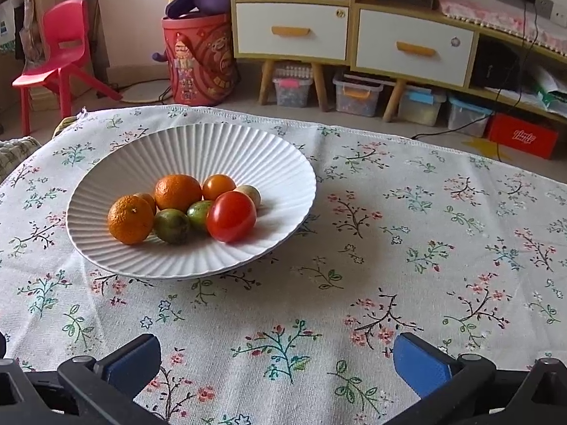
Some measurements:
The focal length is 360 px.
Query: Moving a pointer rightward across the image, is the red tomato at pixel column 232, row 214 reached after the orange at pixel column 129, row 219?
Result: yes
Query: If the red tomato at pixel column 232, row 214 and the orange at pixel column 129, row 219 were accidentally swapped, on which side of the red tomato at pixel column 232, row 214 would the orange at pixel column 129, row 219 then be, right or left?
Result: right
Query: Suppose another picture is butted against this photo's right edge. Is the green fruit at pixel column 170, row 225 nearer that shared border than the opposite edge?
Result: no
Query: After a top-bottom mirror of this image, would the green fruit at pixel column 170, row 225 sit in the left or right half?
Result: left
